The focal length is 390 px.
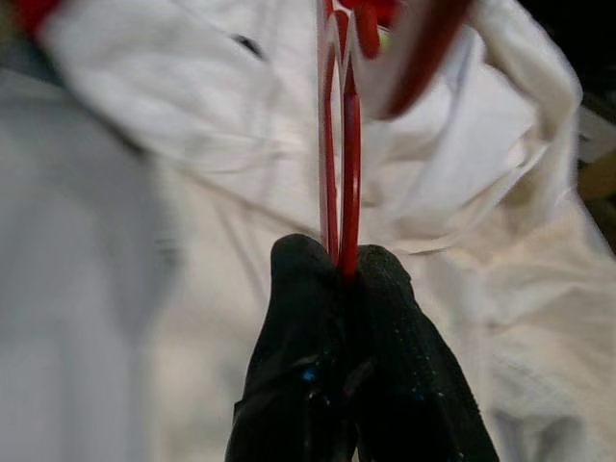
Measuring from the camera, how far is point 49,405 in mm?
153

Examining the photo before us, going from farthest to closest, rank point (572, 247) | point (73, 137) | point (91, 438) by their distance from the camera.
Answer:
point (572, 247) > point (73, 137) > point (91, 438)

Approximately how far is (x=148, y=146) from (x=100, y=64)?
0.048 meters

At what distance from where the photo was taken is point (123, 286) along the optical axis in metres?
0.186

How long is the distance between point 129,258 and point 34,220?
0.045m

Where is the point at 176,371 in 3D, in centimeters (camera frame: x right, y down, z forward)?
(-5.5, 6.1, 16.2)

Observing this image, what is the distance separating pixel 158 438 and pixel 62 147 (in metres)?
0.153

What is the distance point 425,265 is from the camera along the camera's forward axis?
22.4 cm

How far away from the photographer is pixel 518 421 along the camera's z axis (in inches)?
8.91

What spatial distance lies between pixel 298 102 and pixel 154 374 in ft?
0.496

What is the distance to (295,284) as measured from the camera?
7.5 cm

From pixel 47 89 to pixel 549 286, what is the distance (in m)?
0.349

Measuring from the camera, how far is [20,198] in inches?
7.28

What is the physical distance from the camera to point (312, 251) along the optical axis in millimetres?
84

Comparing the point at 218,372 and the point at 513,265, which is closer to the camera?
the point at 218,372

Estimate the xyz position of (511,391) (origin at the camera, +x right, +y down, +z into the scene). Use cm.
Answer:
(12.0, 9.7, 22.8)

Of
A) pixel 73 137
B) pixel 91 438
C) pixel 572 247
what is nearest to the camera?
pixel 91 438

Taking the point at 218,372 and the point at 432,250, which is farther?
the point at 432,250

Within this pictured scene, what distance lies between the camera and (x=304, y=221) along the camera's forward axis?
0.197 meters

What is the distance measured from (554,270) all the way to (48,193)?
0.333m

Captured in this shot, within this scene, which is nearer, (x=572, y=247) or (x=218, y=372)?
(x=218, y=372)

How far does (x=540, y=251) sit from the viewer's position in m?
0.293

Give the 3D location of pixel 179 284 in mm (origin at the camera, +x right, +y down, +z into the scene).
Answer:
(-57, 26, 174)
